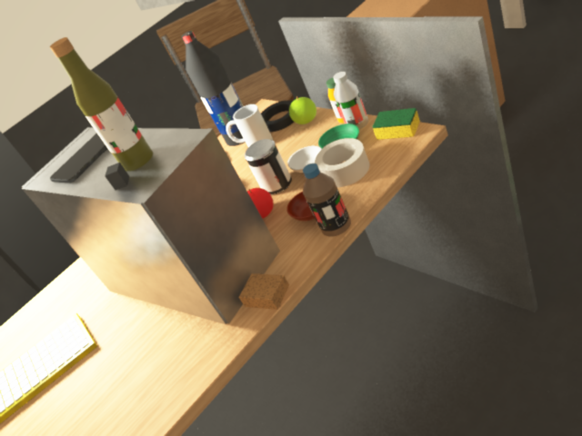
Camera distance of the mug at (249, 125)?
A) 1.475 m
B) 0.962 m
=> A
Is the box at (264, 291) out past 1.5 m from the camera?
A) No
B) Yes
=> A
distance the mug at (249, 125) and the bottle at (325, 202)
A) 0.447 m
B) 0.792 m
=> A
